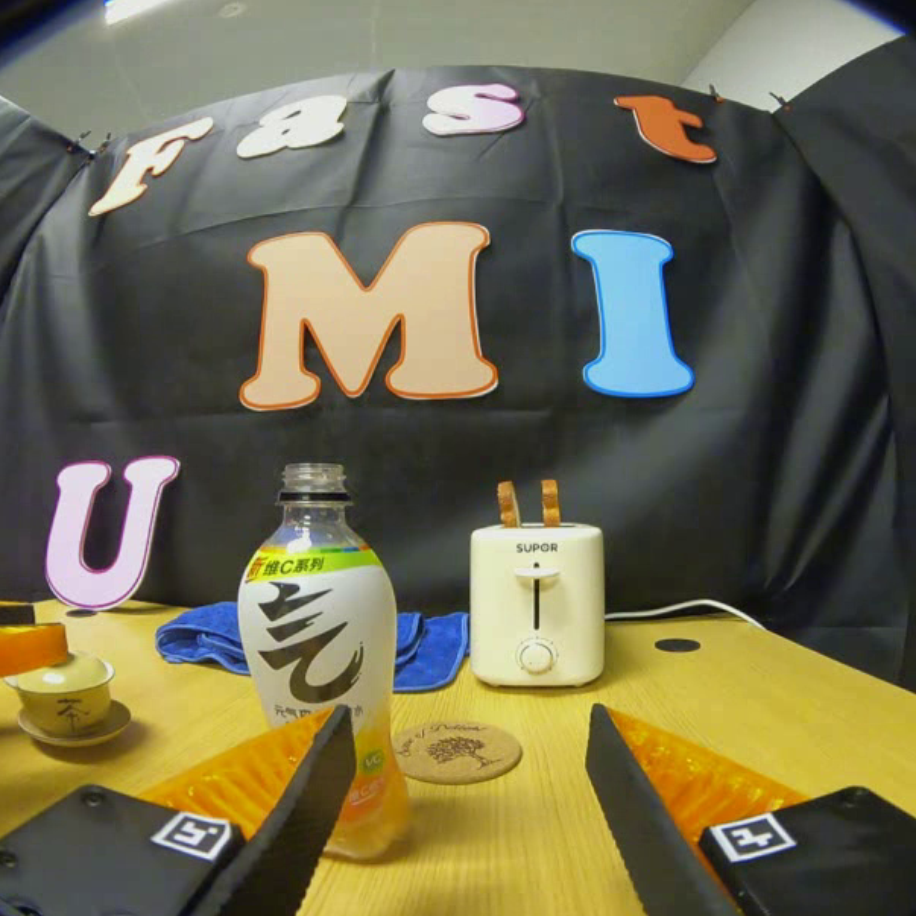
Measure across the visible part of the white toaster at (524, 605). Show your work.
Real size: about 13.4 cm
Edge pixels: (470, 605), (603, 605)
Size in the image = 603 - 470 = 133 px
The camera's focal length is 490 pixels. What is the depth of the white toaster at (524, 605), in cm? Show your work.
Distance from the camera = focal length * real size / size in the image = 490 * 13.4 / 133 = 49.4 cm
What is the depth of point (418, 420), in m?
0.76
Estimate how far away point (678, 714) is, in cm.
36.8
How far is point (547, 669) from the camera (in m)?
0.44
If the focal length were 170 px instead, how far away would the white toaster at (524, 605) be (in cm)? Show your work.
Distance from the camera = focal length * real size / size in the image = 170 * 13.4 / 133 = 17.1 cm
